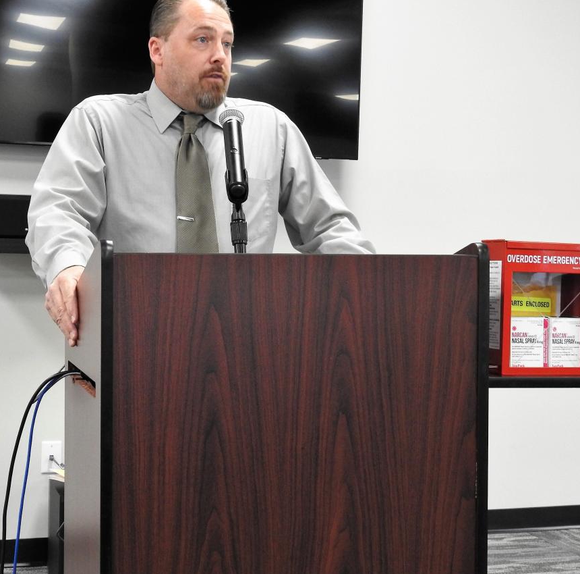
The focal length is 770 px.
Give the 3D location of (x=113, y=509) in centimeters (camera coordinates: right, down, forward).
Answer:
(-19, 25, 84)

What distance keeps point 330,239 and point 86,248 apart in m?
0.59

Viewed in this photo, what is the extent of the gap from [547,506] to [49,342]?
2022mm

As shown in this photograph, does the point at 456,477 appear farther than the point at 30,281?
No

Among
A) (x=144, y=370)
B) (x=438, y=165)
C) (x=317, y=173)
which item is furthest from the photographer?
(x=438, y=165)

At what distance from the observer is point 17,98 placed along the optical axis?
8.07 ft

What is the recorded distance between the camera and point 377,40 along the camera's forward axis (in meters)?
2.88

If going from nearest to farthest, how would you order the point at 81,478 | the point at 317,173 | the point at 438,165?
1. the point at 81,478
2. the point at 317,173
3. the point at 438,165

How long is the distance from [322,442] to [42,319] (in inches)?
74.5

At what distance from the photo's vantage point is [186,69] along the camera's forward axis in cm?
174

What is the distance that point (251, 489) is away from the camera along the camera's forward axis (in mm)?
888

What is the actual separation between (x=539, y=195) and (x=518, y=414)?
2.87 feet

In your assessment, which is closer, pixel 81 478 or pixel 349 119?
pixel 81 478

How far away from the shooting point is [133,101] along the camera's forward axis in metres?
1.78

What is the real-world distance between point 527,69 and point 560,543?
71.8 inches

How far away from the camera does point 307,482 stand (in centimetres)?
90

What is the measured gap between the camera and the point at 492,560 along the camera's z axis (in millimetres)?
2663

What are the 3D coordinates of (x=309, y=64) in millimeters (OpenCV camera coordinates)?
(69, -776, 2694)

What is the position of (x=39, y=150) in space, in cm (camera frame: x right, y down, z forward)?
(-84, -46, 257)

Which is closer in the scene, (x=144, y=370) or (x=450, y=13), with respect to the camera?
(x=144, y=370)

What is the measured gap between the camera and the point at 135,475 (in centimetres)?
85

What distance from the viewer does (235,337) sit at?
0.89 meters

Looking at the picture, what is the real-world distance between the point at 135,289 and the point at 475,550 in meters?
0.52
